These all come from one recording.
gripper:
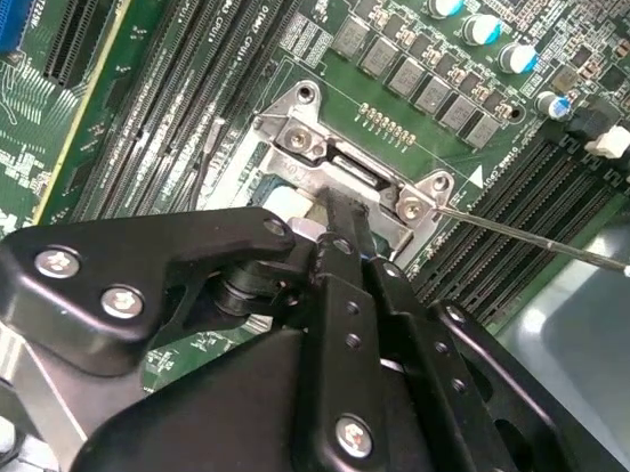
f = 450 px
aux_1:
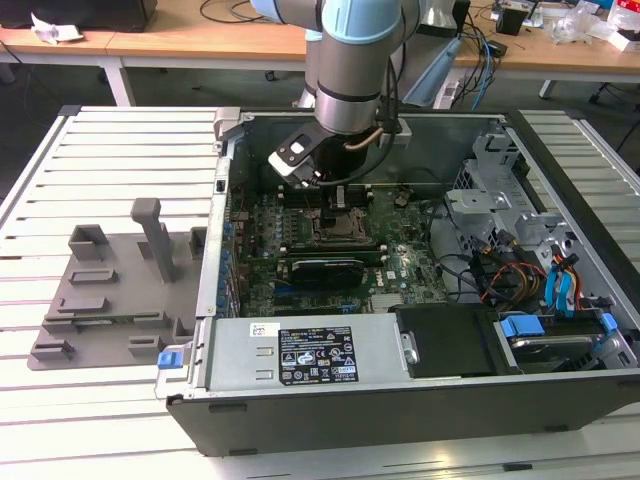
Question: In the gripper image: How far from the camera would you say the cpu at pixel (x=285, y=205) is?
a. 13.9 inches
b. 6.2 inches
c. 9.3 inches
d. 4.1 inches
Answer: b

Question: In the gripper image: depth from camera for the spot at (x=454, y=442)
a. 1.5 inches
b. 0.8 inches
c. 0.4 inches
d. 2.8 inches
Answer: d

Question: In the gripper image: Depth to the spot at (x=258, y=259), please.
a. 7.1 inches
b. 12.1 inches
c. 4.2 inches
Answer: c

